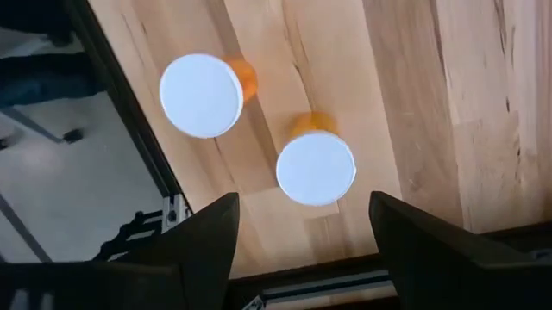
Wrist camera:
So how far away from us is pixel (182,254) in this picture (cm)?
6.1

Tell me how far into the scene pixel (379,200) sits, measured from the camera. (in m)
0.096

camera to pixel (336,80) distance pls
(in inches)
8.2

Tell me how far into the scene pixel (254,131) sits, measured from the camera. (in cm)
23.1

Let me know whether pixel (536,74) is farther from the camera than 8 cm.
yes

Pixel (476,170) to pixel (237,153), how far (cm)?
19.5

